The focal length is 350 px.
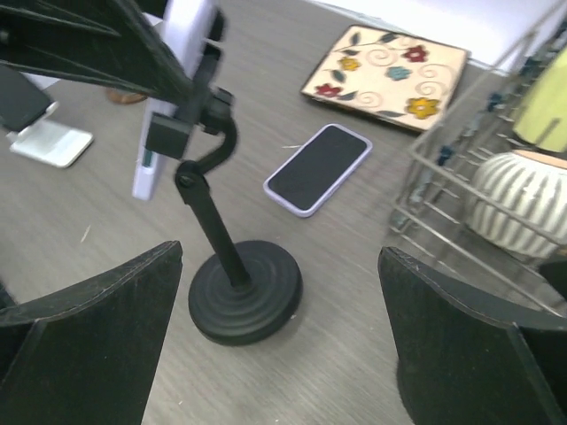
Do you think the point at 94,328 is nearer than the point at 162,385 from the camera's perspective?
Yes

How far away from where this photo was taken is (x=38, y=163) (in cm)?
50.1

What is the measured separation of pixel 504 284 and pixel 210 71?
364mm

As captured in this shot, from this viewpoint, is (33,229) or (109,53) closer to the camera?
(109,53)

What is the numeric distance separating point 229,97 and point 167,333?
0.263m

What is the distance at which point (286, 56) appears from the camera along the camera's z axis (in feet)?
1.983

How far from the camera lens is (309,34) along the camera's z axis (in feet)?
2.083

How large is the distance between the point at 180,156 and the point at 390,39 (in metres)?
0.537

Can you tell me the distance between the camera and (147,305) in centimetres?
11.3

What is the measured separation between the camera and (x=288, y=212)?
43.4cm

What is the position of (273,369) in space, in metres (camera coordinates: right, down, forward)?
(-0.011, 0.154, 0.338)

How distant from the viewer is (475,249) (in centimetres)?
38.7

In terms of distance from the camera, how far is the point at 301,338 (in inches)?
13.86

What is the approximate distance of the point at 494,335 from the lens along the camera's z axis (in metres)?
0.067

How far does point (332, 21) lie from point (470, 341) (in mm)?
699

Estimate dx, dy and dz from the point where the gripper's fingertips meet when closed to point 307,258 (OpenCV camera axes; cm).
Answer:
(2.9, 3.5, 25.0)

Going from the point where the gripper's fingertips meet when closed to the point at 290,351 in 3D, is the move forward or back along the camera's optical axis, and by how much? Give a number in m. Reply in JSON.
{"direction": "forward", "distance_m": 0.197}

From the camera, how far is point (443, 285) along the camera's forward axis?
9.6 centimetres

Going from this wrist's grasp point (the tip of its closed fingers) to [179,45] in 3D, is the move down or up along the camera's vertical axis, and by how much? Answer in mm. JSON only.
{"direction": "up", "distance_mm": 92}

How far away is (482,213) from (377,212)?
13.5 cm

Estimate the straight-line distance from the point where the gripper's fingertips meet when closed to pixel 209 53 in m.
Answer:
0.122

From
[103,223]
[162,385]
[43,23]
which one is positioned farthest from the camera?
[103,223]

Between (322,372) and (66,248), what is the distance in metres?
0.336

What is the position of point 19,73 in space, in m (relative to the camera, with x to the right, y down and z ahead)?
(-0.351, -0.184, 0.455)

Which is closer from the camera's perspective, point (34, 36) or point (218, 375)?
point (34, 36)

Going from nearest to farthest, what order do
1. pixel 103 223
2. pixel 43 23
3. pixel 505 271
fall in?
pixel 43 23 → pixel 505 271 → pixel 103 223

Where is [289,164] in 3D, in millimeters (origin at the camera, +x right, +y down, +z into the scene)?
(6, -64, 461)
